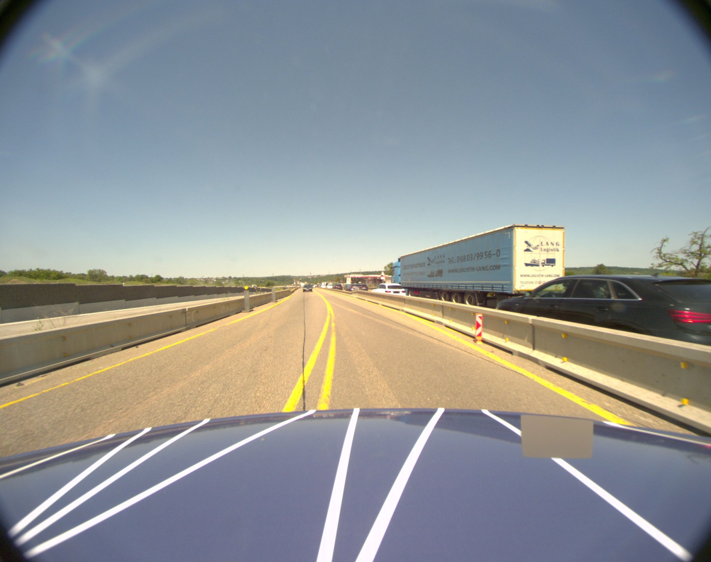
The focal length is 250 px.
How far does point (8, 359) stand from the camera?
4297mm

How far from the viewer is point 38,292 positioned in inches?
1318

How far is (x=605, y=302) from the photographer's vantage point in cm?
429

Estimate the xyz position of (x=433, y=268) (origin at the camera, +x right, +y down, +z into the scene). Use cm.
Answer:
(541, -111, 1766)

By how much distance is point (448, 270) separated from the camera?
1568 cm

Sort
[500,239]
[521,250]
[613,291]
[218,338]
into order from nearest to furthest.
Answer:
[613,291]
[218,338]
[521,250]
[500,239]

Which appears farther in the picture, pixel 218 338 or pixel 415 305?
pixel 415 305

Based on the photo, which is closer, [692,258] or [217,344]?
[217,344]

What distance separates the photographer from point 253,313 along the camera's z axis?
573 inches

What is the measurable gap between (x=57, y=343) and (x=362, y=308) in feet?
38.3

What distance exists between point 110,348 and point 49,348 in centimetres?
125

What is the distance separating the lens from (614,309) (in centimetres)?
412

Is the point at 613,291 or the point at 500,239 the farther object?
the point at 500,239

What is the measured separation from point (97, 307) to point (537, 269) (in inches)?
2393

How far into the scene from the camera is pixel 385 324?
366 inches

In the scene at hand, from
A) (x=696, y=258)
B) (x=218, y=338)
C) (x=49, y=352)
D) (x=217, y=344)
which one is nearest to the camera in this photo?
(x=49, y=352)

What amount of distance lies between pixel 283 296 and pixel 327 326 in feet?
63.0

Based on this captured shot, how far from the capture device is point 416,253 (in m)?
20.4

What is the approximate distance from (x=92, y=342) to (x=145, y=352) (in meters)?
1.10

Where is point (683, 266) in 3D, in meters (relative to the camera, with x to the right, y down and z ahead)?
(44.40, -2.36, 33.96)

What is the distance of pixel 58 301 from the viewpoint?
36076mm

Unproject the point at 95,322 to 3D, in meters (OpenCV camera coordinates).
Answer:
(-25.21, 3.70, 24.10)

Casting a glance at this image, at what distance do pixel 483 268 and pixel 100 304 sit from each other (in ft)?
194
